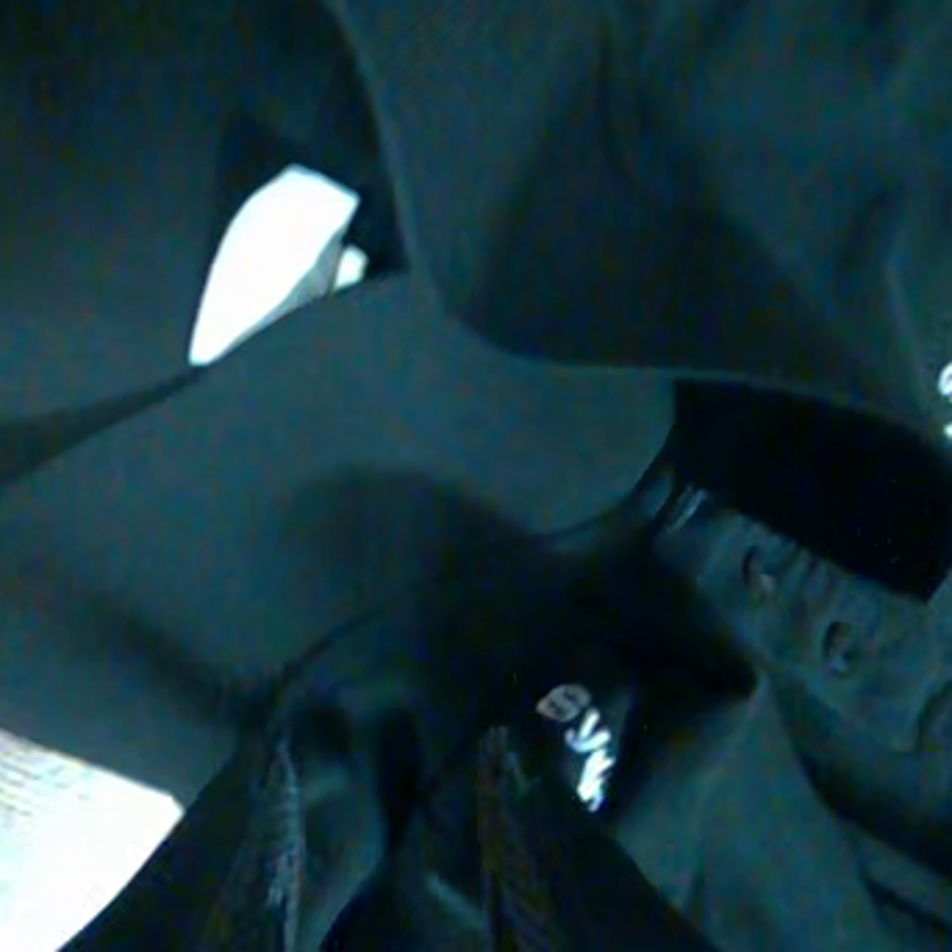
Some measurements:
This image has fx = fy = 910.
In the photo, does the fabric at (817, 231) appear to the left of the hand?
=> No.
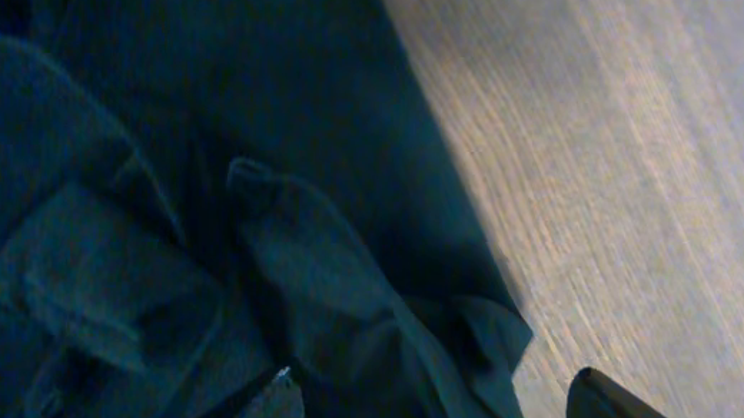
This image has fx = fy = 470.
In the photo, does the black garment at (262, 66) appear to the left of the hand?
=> Yes.
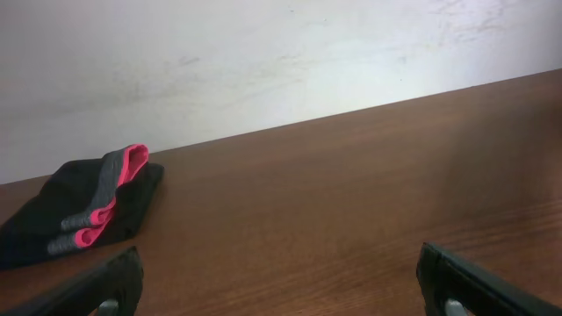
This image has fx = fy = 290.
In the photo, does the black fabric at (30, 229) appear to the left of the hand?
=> Yes.
